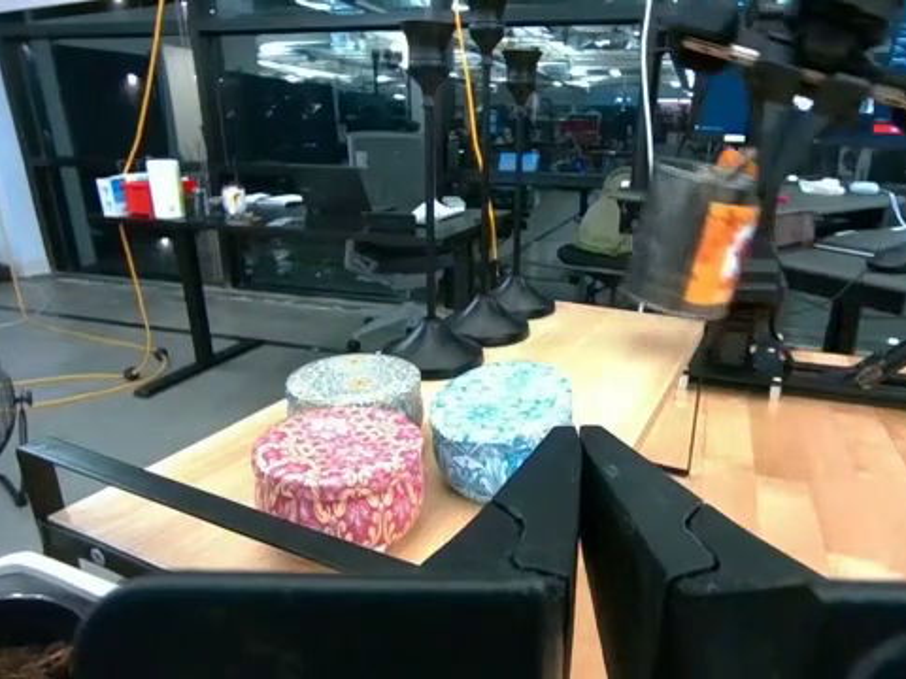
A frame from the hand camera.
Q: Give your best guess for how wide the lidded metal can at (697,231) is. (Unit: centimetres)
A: 7.7 centimetres
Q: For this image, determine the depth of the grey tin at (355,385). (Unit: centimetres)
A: 27.6 centimetres
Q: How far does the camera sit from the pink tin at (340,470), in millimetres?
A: 210 millimetres
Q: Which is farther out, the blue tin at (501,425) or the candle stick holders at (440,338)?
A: the candle stick holders
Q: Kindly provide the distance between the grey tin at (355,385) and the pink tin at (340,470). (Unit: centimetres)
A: 7.1 centimetres
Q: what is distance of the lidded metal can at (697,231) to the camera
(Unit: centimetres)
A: 40.9 centimetres
